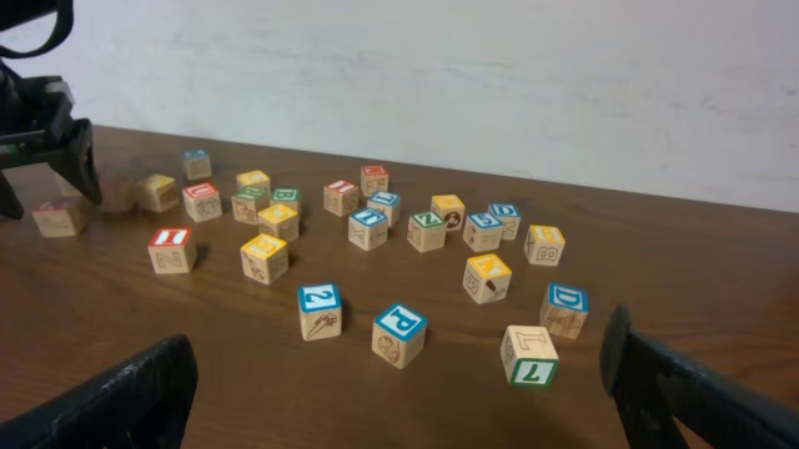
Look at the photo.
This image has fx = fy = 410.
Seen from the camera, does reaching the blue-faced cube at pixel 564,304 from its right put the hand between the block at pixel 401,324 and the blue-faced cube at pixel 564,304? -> no
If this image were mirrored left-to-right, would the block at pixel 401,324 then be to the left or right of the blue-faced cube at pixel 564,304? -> right
